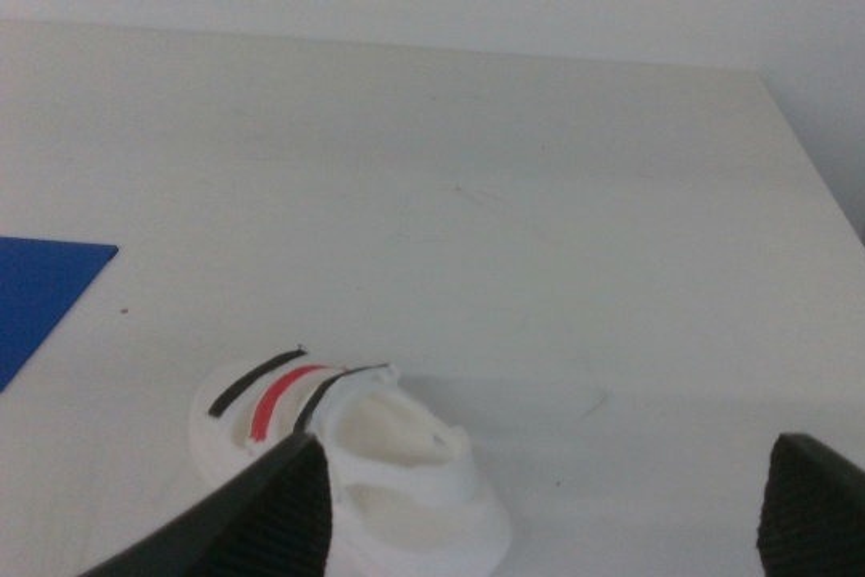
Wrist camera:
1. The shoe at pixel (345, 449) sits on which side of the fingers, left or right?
For the shoe at pixel (345, 449), it's left.
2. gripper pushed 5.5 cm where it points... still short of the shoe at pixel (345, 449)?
Yep.
